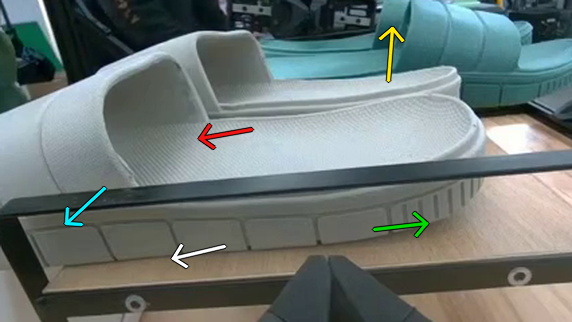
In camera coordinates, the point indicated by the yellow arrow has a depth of 38.8 cm.
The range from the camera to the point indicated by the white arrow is 15.5 cm.
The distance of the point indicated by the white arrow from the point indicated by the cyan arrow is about 3.8 cm.
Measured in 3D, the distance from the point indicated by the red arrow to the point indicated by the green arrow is 10.7 cm.
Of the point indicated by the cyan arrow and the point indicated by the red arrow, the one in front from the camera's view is the point indicated by the cyan arrow.
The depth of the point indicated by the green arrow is 15.4 cm.
